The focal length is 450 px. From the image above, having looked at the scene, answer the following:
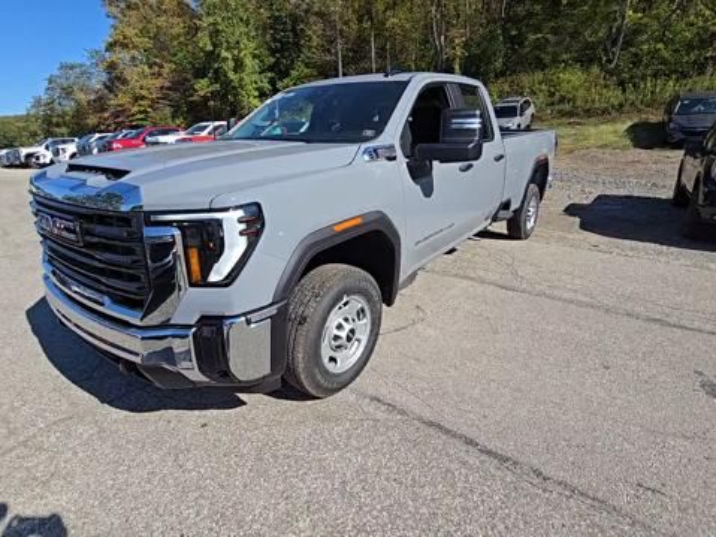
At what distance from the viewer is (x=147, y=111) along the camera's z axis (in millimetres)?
38158

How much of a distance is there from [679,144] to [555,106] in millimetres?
9934

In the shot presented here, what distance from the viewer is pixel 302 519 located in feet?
6.49

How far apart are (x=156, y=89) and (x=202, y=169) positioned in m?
41.8

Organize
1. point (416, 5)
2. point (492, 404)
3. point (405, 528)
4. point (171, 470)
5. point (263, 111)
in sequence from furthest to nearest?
point (416, 5), point (263, 111), point (492, 404), point (171, 470), point (405, 528)

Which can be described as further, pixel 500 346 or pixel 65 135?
pixel 65 135

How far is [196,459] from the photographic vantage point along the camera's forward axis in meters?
2.33

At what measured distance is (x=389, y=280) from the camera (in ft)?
10.1

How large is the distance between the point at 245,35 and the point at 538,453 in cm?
3330

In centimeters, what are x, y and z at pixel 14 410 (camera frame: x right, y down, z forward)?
(-209, 86, 276)

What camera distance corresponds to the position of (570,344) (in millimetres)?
3380

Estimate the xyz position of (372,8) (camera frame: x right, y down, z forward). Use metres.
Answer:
(0.92, -15.95, 27.84)

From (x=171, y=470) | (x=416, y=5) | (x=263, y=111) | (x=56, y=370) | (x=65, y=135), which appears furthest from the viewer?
(x=65, y=135)

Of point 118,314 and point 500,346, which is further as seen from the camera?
point 500,346

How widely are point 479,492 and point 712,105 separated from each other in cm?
1706

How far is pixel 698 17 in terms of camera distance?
22.6 meters

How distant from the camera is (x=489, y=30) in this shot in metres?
27.6

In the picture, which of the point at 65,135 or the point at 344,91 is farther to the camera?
the point at 65,135

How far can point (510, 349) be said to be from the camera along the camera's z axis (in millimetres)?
3338

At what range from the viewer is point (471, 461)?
7.47 ft

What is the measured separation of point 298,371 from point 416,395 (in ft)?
2.61

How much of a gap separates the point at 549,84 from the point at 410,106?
24.3 metres

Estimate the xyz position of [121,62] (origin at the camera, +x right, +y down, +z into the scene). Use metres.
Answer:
(-20.78, -18.15, 40.01)
